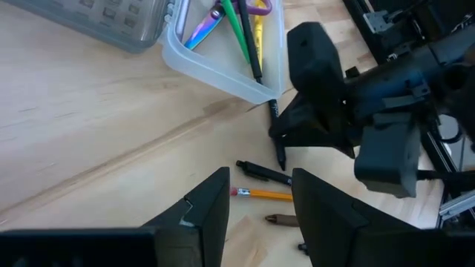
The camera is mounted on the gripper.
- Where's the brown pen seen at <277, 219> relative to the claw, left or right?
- right
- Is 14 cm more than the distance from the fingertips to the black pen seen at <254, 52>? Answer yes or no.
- no
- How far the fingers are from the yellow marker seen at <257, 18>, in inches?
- 10.9 in
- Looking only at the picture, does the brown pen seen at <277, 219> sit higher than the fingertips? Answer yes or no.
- no
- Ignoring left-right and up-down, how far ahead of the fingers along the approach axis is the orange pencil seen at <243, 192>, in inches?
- 4.1 in
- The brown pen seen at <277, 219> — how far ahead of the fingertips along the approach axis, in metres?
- 0.103 m
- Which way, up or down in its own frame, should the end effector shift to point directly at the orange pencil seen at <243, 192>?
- down
